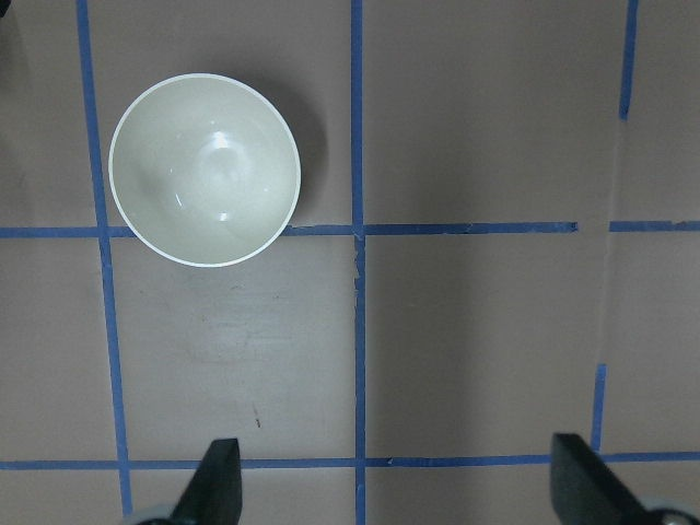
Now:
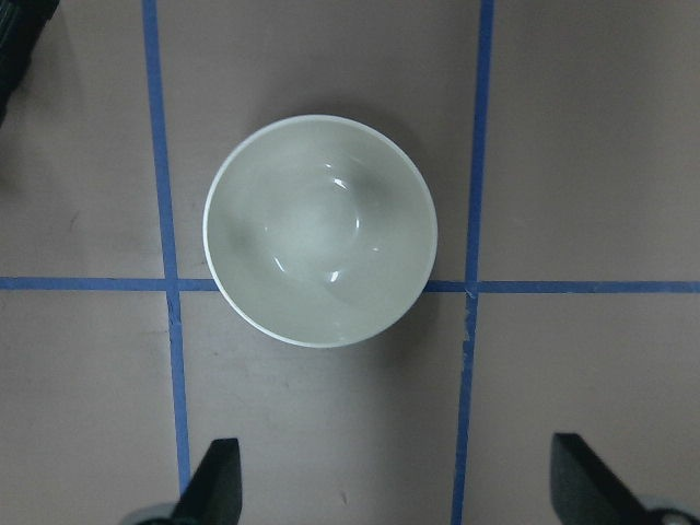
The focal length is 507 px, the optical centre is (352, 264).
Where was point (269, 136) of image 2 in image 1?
[162, 94]
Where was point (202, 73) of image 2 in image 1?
[123, 55]
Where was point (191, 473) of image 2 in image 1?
[124, 398]
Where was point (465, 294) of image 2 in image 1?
[353, 237]
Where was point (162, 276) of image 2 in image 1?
[95, 224]
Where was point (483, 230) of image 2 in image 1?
[363, 180]
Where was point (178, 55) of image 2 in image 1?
[103, 41]
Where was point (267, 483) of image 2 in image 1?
[190, 410]
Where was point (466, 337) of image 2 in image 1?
[357, 275]
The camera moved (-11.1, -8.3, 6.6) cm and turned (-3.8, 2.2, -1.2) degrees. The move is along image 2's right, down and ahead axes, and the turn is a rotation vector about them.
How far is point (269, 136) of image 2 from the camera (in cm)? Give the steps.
Match in image 1: (162, 94)
Lens distortion: small
Without the rotation = (162, 94) rotated by (3.8, -2.2, 1.2) degrees = (138, 48)
Shift in x = 138 - 269 = -131 px
Pixels from centre = 138 - 352 = -214 px
Depth = (focal length × move right - pixels from centre × move ahead) / shift = (507 × (-11.1) - (-214) × 6.6) / (-131) = (-5627.7 - (-1412.4)) / (-131) = -4215.3 / (-131) = 32.2 cm
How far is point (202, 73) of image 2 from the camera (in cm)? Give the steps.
Match in image 1: (123, 55)
Lens distortion: small
Without the rotation = (123, 55) rotated by (3.8, -2.2, 1.2) degrees = (97, 5)
Shift in x = 97 - 202 = -105 px
Pixels from centre = 97 - 352 = -255 px
Depth = (focal length × move right - pixels from centre × move ahead) / shift = (507 × (-11.1) - (-255) × 6.6) / (-105) = (-5627.7 - (-1683)) / (-105) = -3944.7 / (-105) = 37.6 cm
